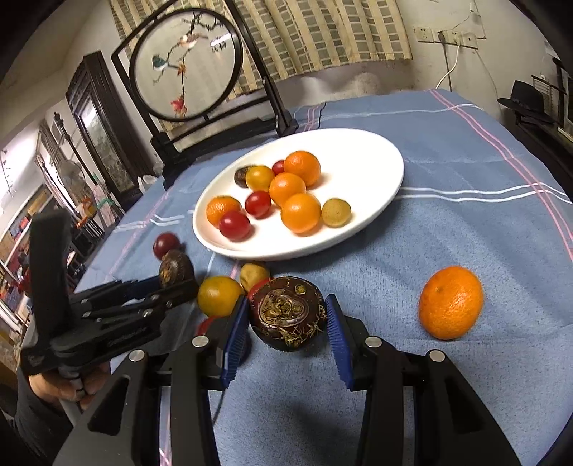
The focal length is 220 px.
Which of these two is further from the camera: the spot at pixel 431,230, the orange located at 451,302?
The spot at pixel 431,230.
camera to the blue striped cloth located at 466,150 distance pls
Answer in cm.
21.3 cm.
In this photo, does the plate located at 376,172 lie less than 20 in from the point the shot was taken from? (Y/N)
Y.
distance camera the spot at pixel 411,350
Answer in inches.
4.3 in.
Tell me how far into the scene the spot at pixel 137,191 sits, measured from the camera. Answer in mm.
1429 mm.
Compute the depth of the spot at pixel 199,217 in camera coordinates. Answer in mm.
253 mm.
